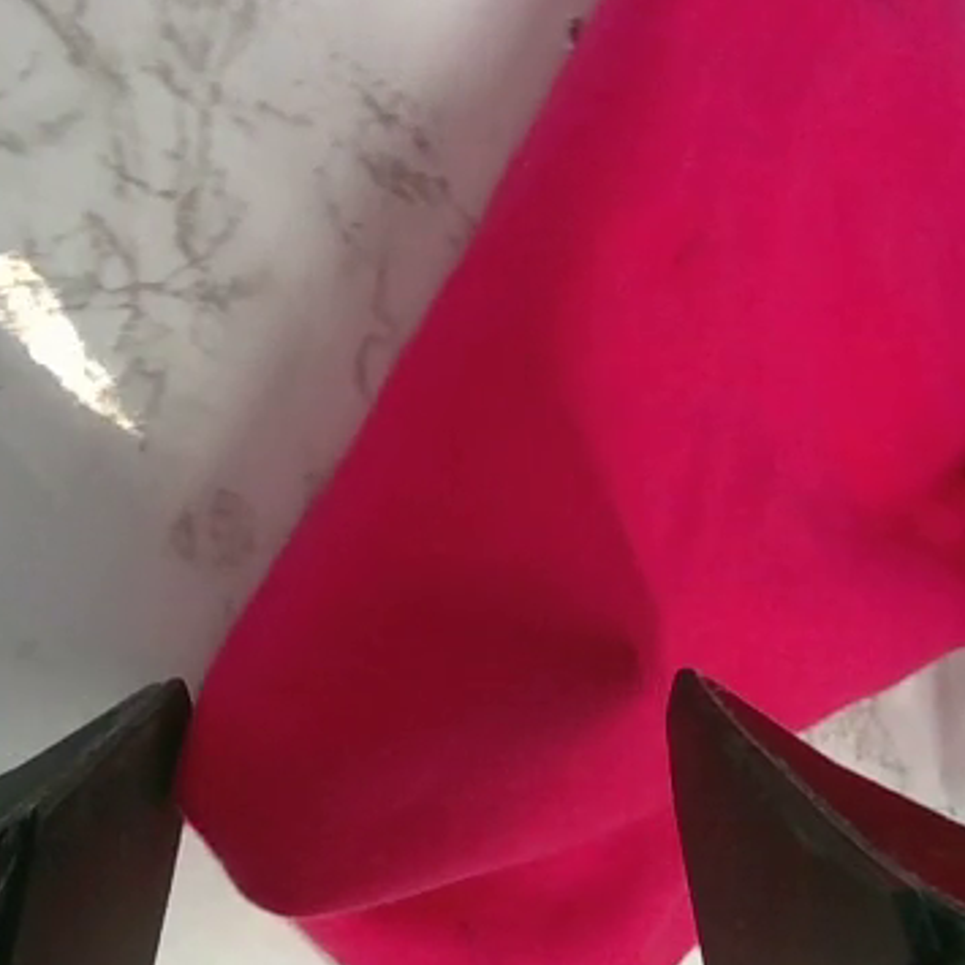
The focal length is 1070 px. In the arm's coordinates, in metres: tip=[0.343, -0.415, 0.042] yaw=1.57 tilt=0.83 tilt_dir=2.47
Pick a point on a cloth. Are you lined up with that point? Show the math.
Cloth: at (805, 384)
Going straight down, the gripper lands at: (425, 696)
Error right in the picture ≈ 0.081 m
Error up in the picture ≈ 0.038 m
Picture right, in the arm's axes = (cos(yaw), sin(yaw)) = (cos(1.57), sin(1.57)) = (0.001, 1.000)
Picture up, in the arm's axes = (-sin(yaw), cos(yaw)) = (-1.000, 0.001)
Move = error right × picture right + error up × picture up = 0.081 × (0.001, 1.000) + 0.038 × (-1.000, 0.001) = (-0.038, 0.081) m
New position = tip + move = (0.343, -0.415) + (-0.038, 0.081) = (0.305, -0.334) m
Distance to move = √((-0.038)² + 0.081²) = 0.089 m
Lined up (within 0.02 m)? 0.089 ≥ 0.02, so no
